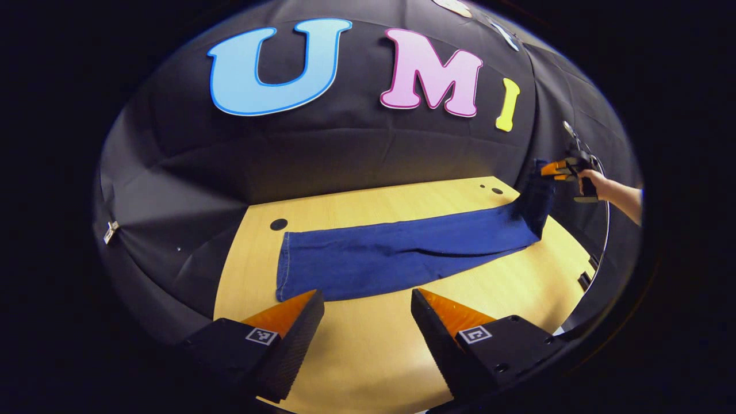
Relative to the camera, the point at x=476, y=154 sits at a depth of 616 millimeters.
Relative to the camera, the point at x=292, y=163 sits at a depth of 454 millimeters.
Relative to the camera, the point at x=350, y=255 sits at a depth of 385 millimeters.
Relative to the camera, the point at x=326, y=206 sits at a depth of 561 millimeters.
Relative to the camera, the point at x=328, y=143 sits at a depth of 435 millimeters.
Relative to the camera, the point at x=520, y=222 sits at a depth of 455 millimeters.
